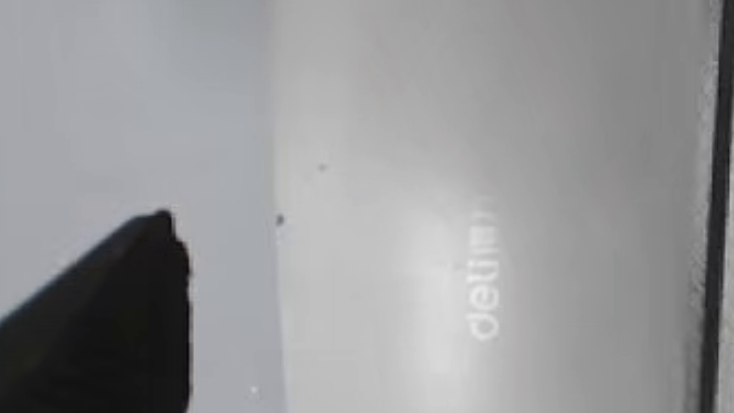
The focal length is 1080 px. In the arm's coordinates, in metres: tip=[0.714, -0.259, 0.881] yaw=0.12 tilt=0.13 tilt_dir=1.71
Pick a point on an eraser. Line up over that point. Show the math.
Eraser: pixel (482, 185)
Spot straight below the gripper: (488, 146)
Error right in the image ≈ -0.001 m
Error up in the image ≈ -0.006 m
Image right, in the arm's axes = (cos(yaw), sin(yaw)) = (cos(0.12), sin(0.12)) = (0.993, 0.120)
Image up, in the arm's axes = (-sin(yaw), cos(yaw)) = (-0.120, 0.993)
Move = error right × image right + error up × image up = -0.001 × (0.993, 0.120) + (-0.006) × (-0.120, 0.993) = (0.000, -0.006) m
Goal = tip + move = (0.714, -0.259) + (0.000, -0.006) = (0.714, -0.265) m
Length of the move = √(0.000² + (-0.006)²) = 0.006 m
Already lined up (within 0.02 m)? 0.006 < 0.02, so yes
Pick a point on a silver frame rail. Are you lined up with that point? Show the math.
Silver frame rail: pixel (730, 7)
Spot straight below the gripper: (488, 146)
Error right in the image ≈ 0.044 m
Error up in the image ≈ 0.013 m
Image right, in the arm's axes = (cos(yaw), sin(yaw)) = (cos(0.12), sin(0.12)) = (0.993, 0.120)
Image up, in the arm's axes = (-sin(yaw), cos(yaw)) = (-0.120, 0.993)
Move = error right × image right + error up × image up = 0.044 × (0.993, 0.120) + 0.013 × (-0.120, 0.993) = (0.042, 0.018) m
Goal = tip + move = (0.714, -0.259) + (0.042, 0.018) = (0.756, -0.241) m
Length of the move = √(0.042² + 0.018²) = 0.046 m
Lined up (within 0.02 m)? 0.046 ≥ 0.02, so no
